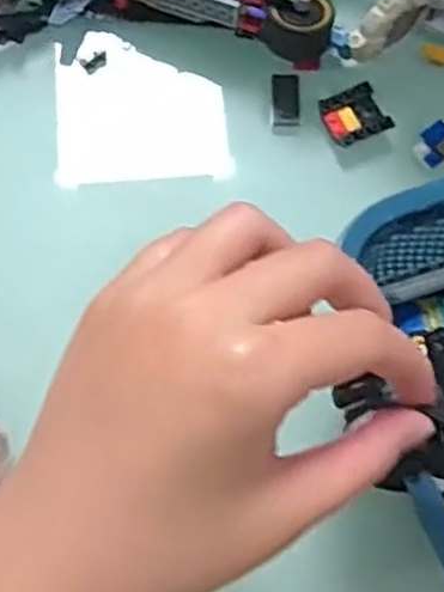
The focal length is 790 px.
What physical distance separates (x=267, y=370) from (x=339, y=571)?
0.746ft

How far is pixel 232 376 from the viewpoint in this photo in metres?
0.188

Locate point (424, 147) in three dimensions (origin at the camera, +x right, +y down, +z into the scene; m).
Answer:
(0.110, -0.081, 0.433)

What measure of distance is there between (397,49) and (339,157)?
0.074 metres

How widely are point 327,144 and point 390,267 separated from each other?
0.127 m

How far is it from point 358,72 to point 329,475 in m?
0.285

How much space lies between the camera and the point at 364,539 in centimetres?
38.7

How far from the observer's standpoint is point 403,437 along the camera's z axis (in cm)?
23.0

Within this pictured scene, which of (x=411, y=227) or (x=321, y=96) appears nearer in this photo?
(x=411, y=227)

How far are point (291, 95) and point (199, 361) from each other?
283 mm

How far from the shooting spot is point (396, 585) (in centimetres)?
38.5

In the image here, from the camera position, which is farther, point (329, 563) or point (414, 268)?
point (329, 563)

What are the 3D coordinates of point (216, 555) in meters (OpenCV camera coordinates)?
(-0.002, 0.062, 0.202)

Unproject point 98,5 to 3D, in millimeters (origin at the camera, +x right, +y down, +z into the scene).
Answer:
(-71, -168, 439)

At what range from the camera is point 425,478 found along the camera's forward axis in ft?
0.897

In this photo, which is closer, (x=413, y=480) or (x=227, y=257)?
(x=227, y=257)

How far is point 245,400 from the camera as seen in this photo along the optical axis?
18.9 cm

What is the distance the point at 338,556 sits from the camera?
38.7 cm

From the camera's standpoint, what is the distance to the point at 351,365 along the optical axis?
204 mm

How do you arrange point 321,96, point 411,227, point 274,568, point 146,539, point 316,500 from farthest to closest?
point 321,96, point 274,568, point 411,227, point 316,500, point 146,539

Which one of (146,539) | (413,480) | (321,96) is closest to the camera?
(146,539)

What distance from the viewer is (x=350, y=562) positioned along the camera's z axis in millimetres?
386
